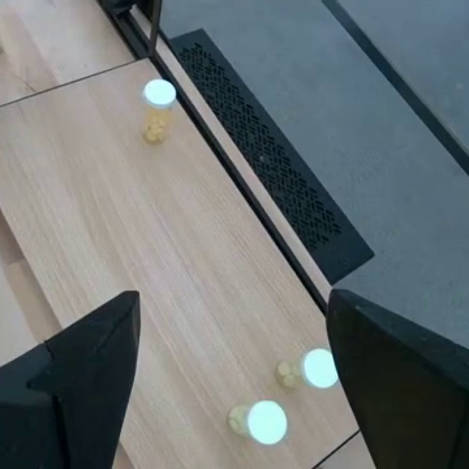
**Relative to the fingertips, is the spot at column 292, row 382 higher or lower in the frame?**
lower

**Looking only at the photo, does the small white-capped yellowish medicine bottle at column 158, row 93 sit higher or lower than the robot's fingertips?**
higher

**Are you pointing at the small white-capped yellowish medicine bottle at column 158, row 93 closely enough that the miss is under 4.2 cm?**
nope

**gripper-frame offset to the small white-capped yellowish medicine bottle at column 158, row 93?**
left 4.4 cm / up 4.4 cm / forward 27.9 cm

